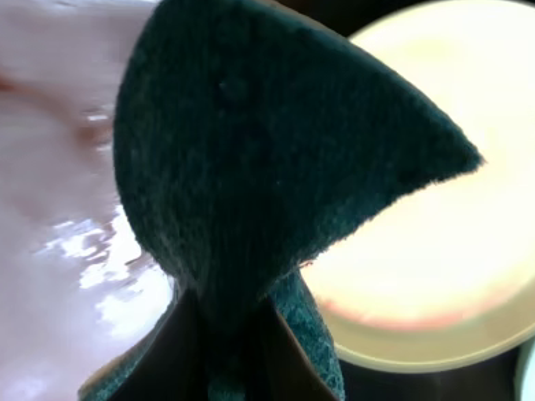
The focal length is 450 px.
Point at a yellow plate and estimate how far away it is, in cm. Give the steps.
Pixel: (442, 285)
Opposite edges: (437, 370), (515, 2)
Span in pixels = √((515 - 437)² + (370 - 2)²) = 376 px
Physical span ≈ 18.4 cm
Distance from the camera = focal length · physical span / span in pixels = 450 · 18.4 / 376 = 22.0 cm
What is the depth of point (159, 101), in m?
0.088
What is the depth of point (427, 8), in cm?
19.6
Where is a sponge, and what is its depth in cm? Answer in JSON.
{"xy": [281, 136], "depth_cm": 8.1}
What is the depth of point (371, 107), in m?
0.083
